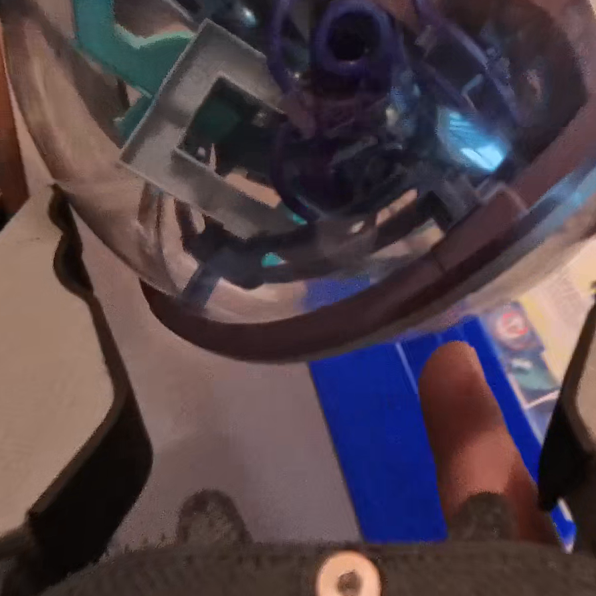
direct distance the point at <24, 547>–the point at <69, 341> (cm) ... 3.0
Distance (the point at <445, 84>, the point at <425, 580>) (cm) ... 6.5
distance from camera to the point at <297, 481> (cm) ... 44.2
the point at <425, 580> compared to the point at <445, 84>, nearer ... point at <425, 580>
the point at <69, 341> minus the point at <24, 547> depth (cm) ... 2.1
